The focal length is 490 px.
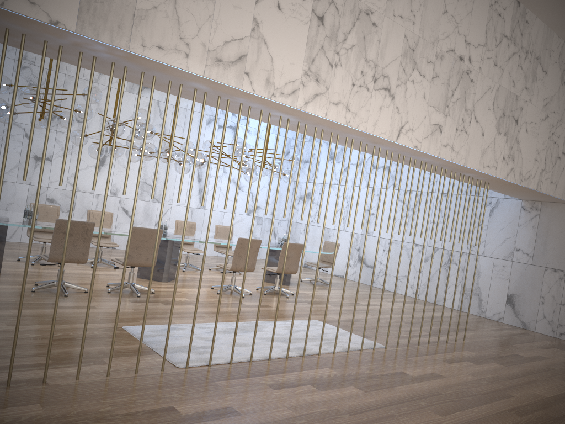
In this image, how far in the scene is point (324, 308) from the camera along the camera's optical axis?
8.32 metres

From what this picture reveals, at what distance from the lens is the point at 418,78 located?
5.67 meters

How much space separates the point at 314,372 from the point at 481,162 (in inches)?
151

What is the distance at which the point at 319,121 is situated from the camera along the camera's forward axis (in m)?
5.00

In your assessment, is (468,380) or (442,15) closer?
(468,380)

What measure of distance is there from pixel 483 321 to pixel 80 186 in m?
9.09

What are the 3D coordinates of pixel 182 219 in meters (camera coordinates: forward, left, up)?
(12.86, 2.62, -0.20)

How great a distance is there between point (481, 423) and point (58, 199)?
966 cm

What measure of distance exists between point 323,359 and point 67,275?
459cm

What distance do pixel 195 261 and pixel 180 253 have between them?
764cm

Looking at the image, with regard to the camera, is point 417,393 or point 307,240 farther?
point 307,240

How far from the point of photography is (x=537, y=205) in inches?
377

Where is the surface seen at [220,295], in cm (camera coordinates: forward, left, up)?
(455, 58, -77)

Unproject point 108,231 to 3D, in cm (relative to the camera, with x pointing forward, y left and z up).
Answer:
(734, 260, -29)

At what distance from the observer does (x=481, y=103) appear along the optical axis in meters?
6.59

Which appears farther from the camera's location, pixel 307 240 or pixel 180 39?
pixel 307 240

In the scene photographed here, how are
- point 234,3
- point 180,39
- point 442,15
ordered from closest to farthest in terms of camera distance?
1. point 180,39
2. point 234,3
3. point 442,15

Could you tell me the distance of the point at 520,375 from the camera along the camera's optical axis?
19.6 feet

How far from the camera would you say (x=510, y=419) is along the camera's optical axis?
439 centimetres

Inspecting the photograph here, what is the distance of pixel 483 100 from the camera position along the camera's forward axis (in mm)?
6611

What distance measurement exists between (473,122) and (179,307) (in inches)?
185

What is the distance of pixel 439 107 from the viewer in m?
5.99

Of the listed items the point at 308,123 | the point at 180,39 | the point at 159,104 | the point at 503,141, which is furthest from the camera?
the point at 159,104
